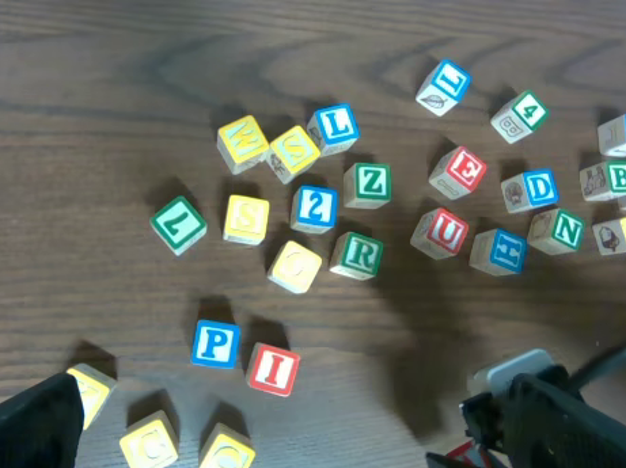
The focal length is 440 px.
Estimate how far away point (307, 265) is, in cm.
33.2
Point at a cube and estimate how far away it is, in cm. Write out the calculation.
Position in the image: (443, 88)
Edge pixels: (428, 77), (461, 99)
Size in the image = sqrt((461 - 428)^2 + (99 - 77)^2) = 40 px
True size ≈ 3.4 cm
Distance from the camera = focal length * true size / size in the image = 440 * 3.4 / 40 = 37.4 cm
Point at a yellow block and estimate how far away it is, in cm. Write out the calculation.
Position in the image: (147, 445)
Edge pixels: (125, 458), (173, 434)
Size in the image = sqrt((173 - 125)^2 + (458 - 434)^2) = 54 px
True size ≈ 3.4 cm
Distance from the camera = focal length * true size / size in the image = 440 * 3.4 / 54 = 27.7 cm
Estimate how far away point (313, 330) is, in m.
0.355
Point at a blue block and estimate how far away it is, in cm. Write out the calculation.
Position in the image: (217, 334)
Edge pixels: (194, 341), (238, 348)
Size in the image = sqrt((238 - 194)^2 + (348 - 341)^2) = 45 px
True size ≈ 3.1 cm
Distance from the camera = focal length * true size / size in the image = 440 * 3.1 / 45 = 30.3 cm
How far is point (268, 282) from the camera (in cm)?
35.4
